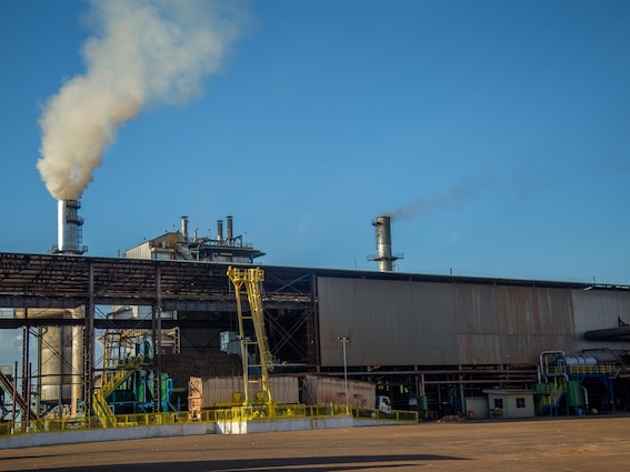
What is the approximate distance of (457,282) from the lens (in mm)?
75632

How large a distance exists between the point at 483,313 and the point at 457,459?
175 feet

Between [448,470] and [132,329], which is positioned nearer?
[448,470]

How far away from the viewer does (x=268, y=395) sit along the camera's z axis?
57.2m

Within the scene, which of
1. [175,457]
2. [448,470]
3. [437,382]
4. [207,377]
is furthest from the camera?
[437,382]

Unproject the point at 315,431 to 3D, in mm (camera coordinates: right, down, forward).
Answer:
(1, 12177, 50095)

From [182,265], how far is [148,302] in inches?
168

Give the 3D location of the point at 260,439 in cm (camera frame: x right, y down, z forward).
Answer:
(-283, 1059, 4193)

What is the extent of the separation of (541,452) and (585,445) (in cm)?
342

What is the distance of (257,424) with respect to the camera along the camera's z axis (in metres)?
52.0

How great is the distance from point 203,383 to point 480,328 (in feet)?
96.9

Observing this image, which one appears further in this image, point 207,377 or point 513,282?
point 513,282

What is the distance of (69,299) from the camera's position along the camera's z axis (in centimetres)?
6180

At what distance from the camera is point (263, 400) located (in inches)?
2252

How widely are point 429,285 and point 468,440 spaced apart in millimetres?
40308

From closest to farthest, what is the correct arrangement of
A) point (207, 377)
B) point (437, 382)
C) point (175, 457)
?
point (175, 457) < point (207, 377) < point (437, 382)

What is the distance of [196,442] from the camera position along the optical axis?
4049 cm

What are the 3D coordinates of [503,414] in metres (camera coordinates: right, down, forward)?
(16.17, 15.32, 68.73)

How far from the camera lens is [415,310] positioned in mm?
72234

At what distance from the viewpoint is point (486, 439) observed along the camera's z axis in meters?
34.2

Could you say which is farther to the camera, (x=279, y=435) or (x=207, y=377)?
(x=207, y=377)

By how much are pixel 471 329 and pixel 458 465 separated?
54539mm

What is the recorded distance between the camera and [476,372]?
73994 millimetres
